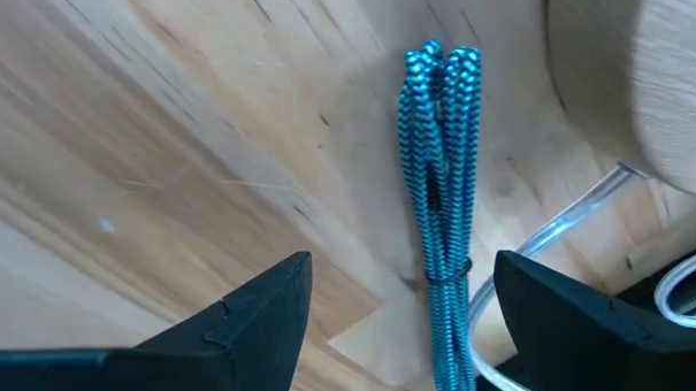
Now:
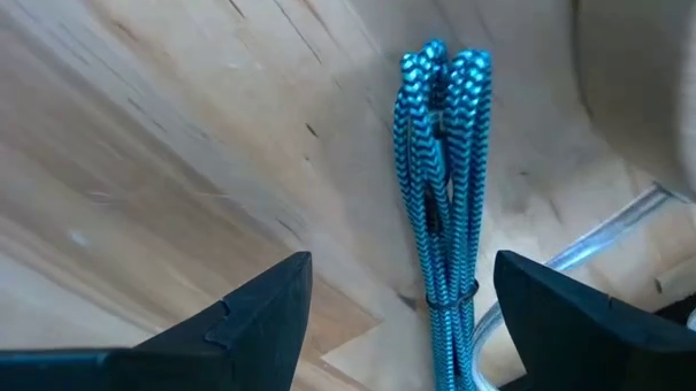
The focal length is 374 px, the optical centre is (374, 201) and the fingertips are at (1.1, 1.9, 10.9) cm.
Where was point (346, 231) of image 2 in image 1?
[353, 215]
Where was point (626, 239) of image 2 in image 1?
[595, 214]
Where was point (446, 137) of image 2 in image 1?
[444, 123]
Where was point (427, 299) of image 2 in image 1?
[427, 276]
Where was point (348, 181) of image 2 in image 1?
[355, 166]
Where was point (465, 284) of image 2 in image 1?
[460, 260]
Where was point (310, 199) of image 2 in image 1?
[321, 184]
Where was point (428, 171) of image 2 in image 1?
[430, 152]
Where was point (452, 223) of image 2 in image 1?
[450, 200]
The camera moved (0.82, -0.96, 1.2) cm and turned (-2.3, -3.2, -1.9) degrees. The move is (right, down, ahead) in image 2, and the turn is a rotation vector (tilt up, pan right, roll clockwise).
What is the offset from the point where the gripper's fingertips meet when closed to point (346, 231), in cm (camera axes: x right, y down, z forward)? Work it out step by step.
Same point in image 1: (353, 215)
Lens distortion: small
Corrected for the turn = (353, 215) rotated by (2.3, 3.2, 1.9) degrees = (374, 200)
Shift in y = 200 - 231 = -31 px
Pixels from centre = 200 - 201 = -1 px
Depth = (focal length · move down - pixels from centre · move ahead) / shift = (374 · (-0.96) - (-1) · 1.2) / (-31) = (-359.04 - (-1.2)) / (-31) = -357.84 / (-31) = 11.5 cm
Right of the camera = (x - centre x) · depth / focal length = (346 - 374) · 11.5 / 374 = -0.9 cm
Down from the camera = (y - centre y) · depth / focal length = (231 - 201) · 11.5 / 374 = 0.9 cm
From the fingertips = (right, down, depth) - fingertips = (-0.9, 0.9, 11.5) - (1.1, 1.9, 10.9) = (-2.0, -1.0, 0.6) cm
If I closed now, would that point be between the fingertips? maybe
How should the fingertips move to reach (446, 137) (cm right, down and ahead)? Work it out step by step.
Same point in image 1: (444, 123)
Lens distortion: small
Corrected for the turn = (444, 123) rotated by (2.3, 3.2, 1.9) degrees = (469, 109)
Shift in y = 109 - 137 = -28 px
Pixels from centre = 109 - 201 = -92 px
Depth = (focal length · move down - pixels from centre · move ahead) / shift = (374 · (-0.96) - (-92) · 1.2) / (-28) = (-359.04 - (-110.4)) / (-28) = -248.64 / (-28) = 8.9 cm
Right of the camera = (x - centre x) · depth / focal length = (446 - 374) · 8.9 / 374 = 1.7 cm
Down from the camera = (y - centre y) · depth / focal length = (137 - 201) · 8.9 / 374 = -1.5 cm
From the fingertips = (right, down, depth) - fingertips = (1.7, -1.5, 8.9) - (1.1, 1.9, 10.9) = (0.6, -3.4, -2.0) cm
If I closed now, would that point be between the fingertips? no
